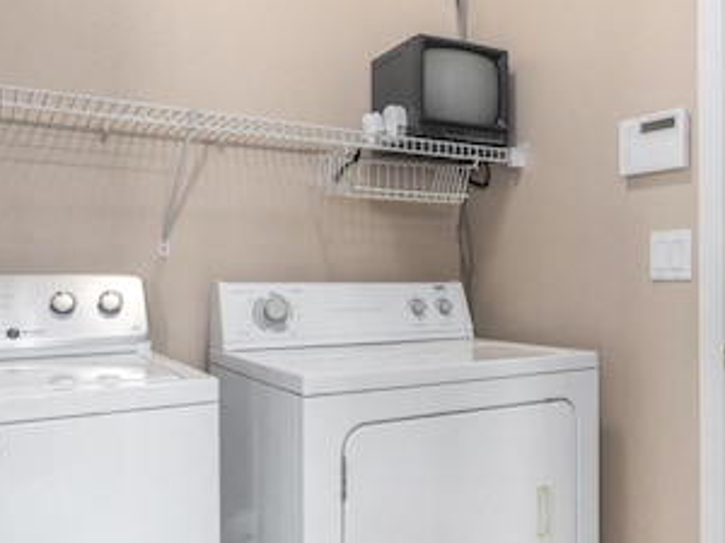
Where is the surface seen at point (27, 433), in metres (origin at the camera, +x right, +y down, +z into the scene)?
(-0.48, 0.24, 1.12)

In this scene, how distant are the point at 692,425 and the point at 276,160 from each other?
1.33 metres

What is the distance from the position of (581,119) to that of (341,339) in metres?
0.89

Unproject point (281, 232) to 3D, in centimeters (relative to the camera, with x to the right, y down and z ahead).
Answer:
(-22, -11, 209)

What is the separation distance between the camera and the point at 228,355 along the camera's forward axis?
1741mm

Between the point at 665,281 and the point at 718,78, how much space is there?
462mm

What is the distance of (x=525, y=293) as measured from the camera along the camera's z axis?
2046 mm

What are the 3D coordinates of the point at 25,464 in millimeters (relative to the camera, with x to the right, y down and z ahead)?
(-486, 285, 1110)

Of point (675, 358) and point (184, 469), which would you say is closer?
point (184, 469)

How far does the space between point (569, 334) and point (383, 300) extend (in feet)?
1.77

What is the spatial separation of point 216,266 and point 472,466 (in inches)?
36.5

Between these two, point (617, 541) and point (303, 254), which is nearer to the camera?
point (617, 541)

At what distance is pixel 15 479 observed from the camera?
1104 mm

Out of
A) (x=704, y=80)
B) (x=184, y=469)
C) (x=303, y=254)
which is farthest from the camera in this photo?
(x=303, y=254)

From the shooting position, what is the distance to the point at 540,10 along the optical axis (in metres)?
2.00

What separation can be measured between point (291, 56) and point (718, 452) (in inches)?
61.1

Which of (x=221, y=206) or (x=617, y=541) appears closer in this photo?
(x=617, y=541)

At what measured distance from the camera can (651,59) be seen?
1603 millimetres

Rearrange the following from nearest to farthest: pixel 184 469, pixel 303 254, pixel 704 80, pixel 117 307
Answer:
pixel 184 469 < pixel 704 80 < pixel 117 307 < pixel 303 254

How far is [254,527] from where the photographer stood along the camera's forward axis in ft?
5.04

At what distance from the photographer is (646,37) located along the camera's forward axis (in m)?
1.62

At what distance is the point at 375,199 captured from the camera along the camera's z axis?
2.21m

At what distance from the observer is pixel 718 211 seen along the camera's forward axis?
1.42 m
